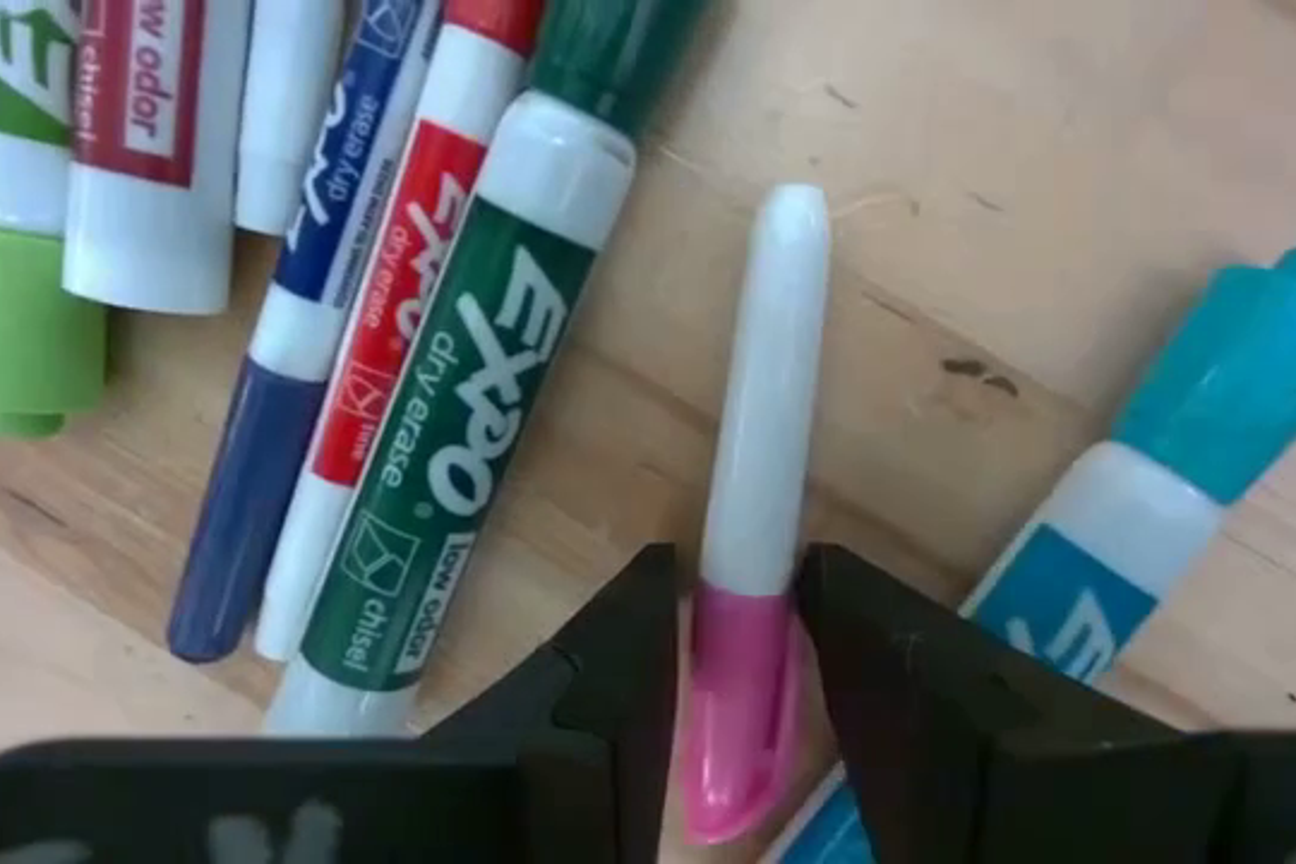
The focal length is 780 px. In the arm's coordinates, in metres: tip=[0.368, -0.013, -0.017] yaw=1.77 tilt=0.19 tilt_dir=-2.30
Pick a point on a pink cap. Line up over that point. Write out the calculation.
Pink cap: pixel (742, 697)
Where the gripper would land: (748, 567)
Error right in the image ≈ -0.001 m
Error up in the image ≈ -0.013 m
Image right, in the arm's axes = (cos(yaw), sin(yaw)) = (cos(1.77), sin(1.77)) = (-0.198, 0.980)
Image up, in the arm's axes = (-sin(yaw), cos(yaw)) = (-0.980, -0.198)
Move = error right · image right + error up · image up = -0.001 · (-0.198, 0.980) + (-0.013) · (-0.980, -0.198) = (0.013, 0.002) m
New position = tip + move = (0.368, -0.013) + (0.013, 0.002) = (0.381, -0.011) m
Distance to move = √(0.013² + 0.002²) = 0.013 m
Already lined up (within 0.02 m)? 0.013 < 0.02, so yes
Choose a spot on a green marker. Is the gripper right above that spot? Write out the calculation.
Green marker: pixel (466, 433)
Where the gripper would land: (748, 567)
Error right in the image ≈ -0.033 m
Error up in the image ≈ 0.022 m
Image right, in the arm's axes = (cos(yaw), sin(yaw)) = (cos(1.77), sin(1.77)) = (-0.198, 0.980)
Image up, in the arm's axes = (-sin(yaw), cos(yaw)) = (-0.980, -0.198)
Move = error right · image right + error up · image up = -0.033 · (-0.198, 0.980) + 0.022 · (-0.980, -0.198) = (-0.015, -0.037) m
New position = tip + move = (0.368, -0.013) + (-0.015, -0.037) = (0.353, -0.050) m
Distance to move = √((-0.015)² + (-0.037)²) = 0.040 m
Lined up (within 0.02 m)? 0.040 ≥ 0.02, so no
